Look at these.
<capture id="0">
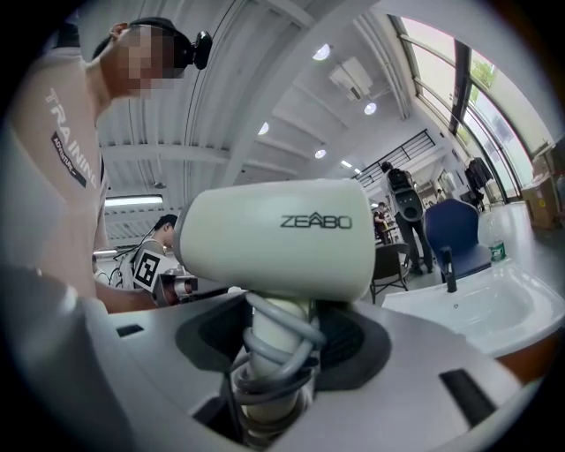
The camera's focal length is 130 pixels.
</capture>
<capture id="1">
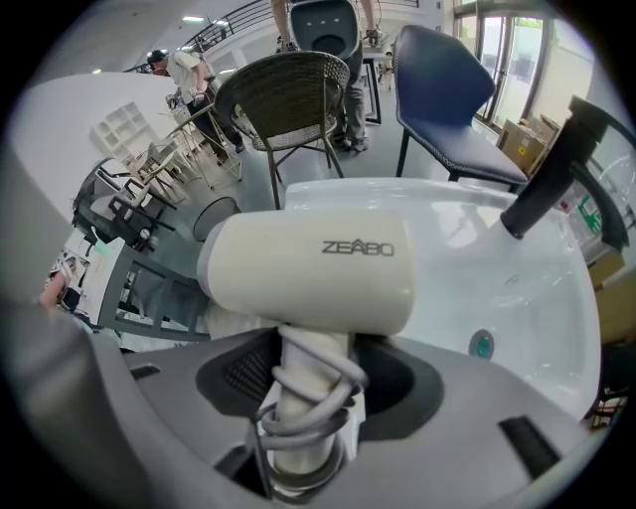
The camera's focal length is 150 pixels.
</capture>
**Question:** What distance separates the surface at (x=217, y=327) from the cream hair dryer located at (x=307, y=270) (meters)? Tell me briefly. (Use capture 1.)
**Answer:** Approximately 1.08 meters.

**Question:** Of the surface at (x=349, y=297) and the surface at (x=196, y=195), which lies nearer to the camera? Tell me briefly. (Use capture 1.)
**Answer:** The nearer one is the surface at (x=349, y=297).

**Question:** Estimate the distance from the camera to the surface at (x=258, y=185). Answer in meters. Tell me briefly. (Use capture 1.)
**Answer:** Maybe 1.11 meters.

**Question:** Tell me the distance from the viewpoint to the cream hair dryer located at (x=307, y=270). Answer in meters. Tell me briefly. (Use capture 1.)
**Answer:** It's roughly 0.06 meters from the lens.

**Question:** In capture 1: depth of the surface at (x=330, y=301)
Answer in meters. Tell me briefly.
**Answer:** I'd estimate 0.06 meters.

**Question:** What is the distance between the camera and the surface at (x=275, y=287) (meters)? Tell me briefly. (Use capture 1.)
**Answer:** Looks like 0.07 meters.

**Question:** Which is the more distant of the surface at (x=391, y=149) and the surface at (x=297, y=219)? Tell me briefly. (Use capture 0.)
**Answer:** The surface at (x=391, y=149).

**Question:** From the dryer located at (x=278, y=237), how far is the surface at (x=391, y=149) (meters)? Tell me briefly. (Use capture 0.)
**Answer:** roughly 6.87 meters

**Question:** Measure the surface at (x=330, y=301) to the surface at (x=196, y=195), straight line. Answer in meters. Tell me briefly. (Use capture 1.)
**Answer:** About 1.99 meters.

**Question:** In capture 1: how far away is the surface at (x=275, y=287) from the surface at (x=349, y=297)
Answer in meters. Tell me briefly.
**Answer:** Close to 0.03 meters.

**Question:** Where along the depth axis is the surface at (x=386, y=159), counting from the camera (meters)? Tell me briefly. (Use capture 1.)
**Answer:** The depth is 1.04 meters.

